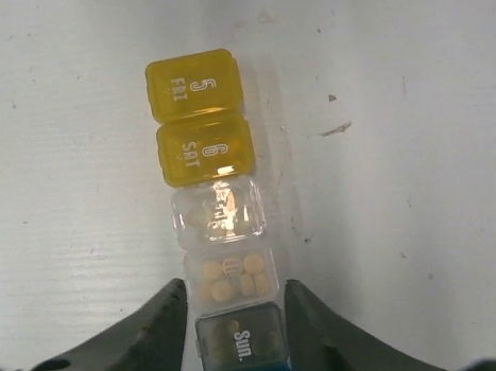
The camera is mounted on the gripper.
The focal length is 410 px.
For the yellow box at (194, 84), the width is 1 inch.
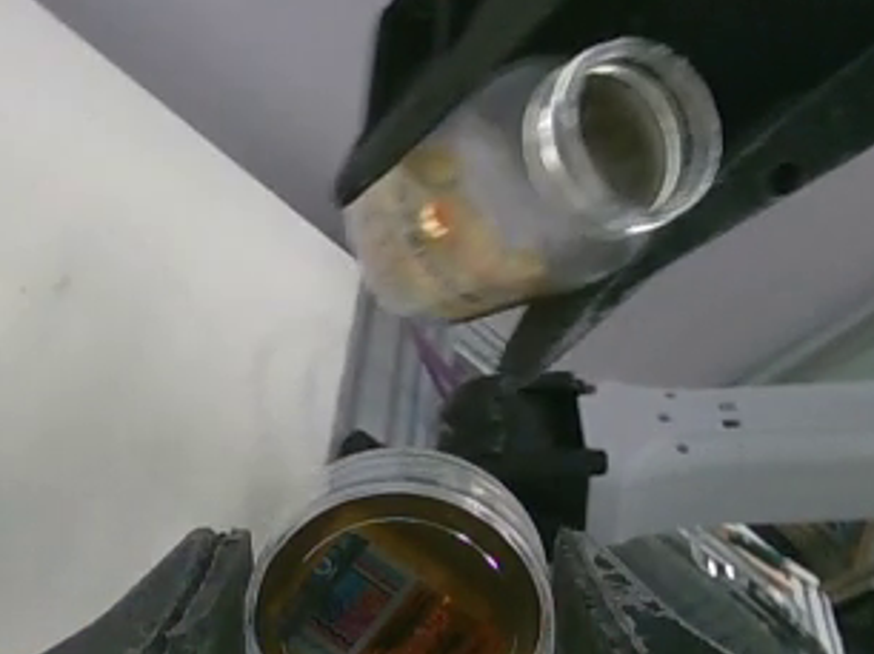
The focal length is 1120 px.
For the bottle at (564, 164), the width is 2 inches.
